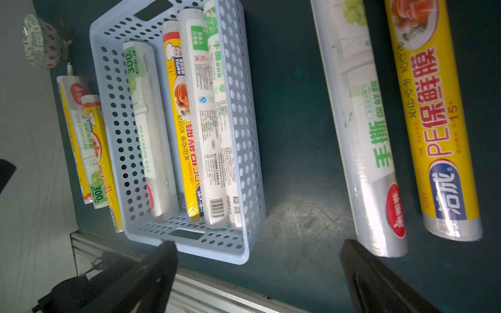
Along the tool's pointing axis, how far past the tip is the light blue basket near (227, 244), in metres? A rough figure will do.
around 0.10 metres
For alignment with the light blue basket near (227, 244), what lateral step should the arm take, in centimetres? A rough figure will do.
left: 4 centimetres
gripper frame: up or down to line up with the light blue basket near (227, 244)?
down
